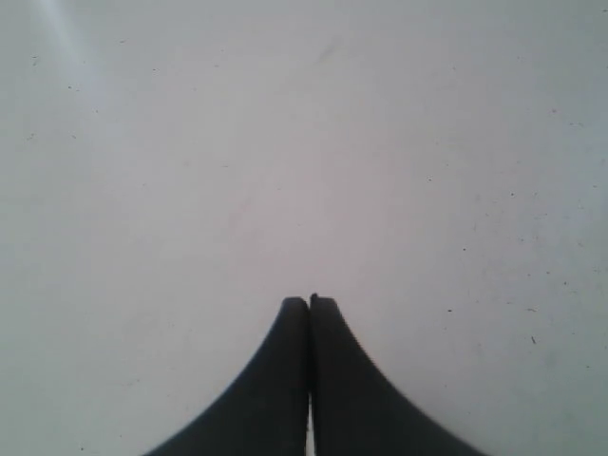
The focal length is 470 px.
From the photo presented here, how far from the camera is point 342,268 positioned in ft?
0.871

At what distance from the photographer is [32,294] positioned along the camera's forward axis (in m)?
0.268

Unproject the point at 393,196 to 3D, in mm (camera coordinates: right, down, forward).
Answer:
(58, -7, 296)

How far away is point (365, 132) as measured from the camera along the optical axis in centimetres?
33.6

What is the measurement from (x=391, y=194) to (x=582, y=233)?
0.110 meters

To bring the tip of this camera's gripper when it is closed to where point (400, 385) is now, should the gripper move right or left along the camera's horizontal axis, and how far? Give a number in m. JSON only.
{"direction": "right", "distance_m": 0.046}

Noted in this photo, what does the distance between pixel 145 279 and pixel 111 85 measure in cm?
20.0

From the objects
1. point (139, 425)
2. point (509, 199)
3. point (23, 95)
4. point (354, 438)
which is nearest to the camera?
point (354, 438)

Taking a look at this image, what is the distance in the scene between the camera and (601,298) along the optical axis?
247mm

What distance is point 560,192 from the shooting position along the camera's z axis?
29.2 cm

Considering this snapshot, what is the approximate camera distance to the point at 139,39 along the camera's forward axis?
0.438 metres

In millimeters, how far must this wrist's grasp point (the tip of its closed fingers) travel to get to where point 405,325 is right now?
137

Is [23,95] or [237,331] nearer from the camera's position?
[237,331]

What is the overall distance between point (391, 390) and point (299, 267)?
0.192 meters

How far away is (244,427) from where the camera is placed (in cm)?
6.5

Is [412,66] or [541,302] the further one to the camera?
[412,66]

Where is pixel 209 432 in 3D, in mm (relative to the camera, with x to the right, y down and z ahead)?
(-13, 30, 64)

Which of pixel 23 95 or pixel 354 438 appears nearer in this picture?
pixel 354 438

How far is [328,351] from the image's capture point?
8.8 cm

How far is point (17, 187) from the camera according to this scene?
12.58 inches

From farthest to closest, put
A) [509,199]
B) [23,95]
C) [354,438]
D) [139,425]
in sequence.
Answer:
[23,95] → [509,199] → [139,425] → [354,438]

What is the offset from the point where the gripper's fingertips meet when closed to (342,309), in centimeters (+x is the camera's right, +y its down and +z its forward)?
(2.0, 2.3, 13.1)

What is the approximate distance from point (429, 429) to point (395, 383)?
17.4 centimetres

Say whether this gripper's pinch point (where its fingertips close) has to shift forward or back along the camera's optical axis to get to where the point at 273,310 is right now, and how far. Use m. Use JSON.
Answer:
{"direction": "forward", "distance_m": 0.133}

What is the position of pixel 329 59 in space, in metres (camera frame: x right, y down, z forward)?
(0.023, -0.126, 0.400)

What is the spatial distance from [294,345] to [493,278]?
0.198m

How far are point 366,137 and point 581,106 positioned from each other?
0.522ft
